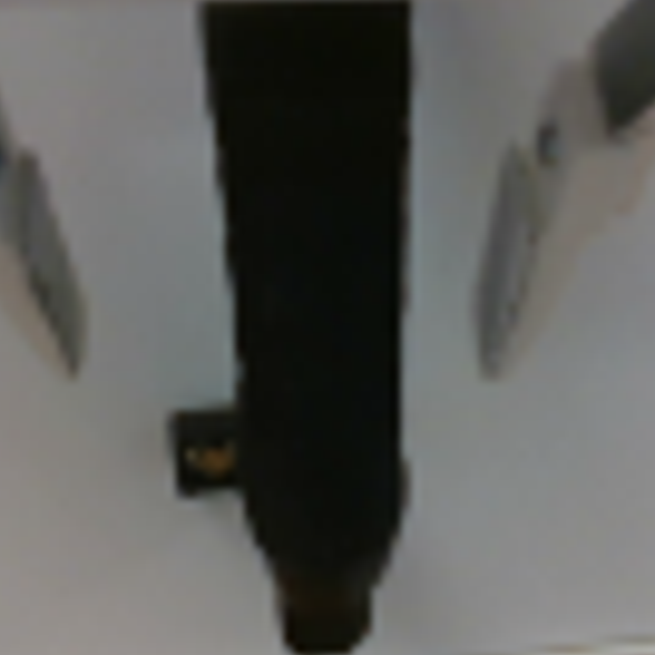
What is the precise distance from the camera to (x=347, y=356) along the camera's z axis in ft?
0.567

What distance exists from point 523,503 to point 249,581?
0.086 m

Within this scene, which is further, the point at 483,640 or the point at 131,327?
the point at 483,640

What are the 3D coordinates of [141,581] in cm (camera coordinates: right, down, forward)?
(-5.5, 7.5, 30.3)

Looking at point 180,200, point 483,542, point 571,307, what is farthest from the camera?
point 483,542

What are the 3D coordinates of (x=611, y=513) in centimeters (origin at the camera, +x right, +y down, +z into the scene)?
(8.8, 5.8, 32.2)

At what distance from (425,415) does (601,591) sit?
0.326 feet

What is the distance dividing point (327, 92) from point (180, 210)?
0.347ft

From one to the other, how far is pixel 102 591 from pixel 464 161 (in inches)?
6.41

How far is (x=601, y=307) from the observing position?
0.931 ft

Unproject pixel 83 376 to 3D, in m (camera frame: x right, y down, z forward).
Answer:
(-0.063, 0.013, 0.266)

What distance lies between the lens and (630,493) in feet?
1.049

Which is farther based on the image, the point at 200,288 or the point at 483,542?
the point at 483,542

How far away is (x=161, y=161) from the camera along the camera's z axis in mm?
242

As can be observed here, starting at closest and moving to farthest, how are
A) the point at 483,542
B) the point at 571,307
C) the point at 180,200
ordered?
1. the point at 180,200
2. the point at 571,307
3. the point at 483,542

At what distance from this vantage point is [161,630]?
314 millimetres

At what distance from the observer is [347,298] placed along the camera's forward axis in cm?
16.7

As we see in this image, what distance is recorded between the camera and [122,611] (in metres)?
0.307

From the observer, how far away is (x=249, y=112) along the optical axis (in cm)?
15.2

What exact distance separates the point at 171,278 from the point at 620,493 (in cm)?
15.7

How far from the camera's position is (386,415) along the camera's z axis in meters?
0.184

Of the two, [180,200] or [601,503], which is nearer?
[180,200]
